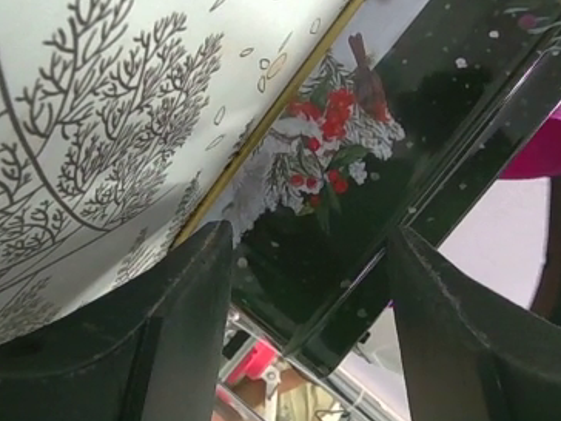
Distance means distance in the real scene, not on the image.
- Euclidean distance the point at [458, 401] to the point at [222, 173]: 10 centimeters
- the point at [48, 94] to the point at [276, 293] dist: 11 centimeters
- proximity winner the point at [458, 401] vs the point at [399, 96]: the point at [458, 401]
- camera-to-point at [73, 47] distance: 6 centimeters
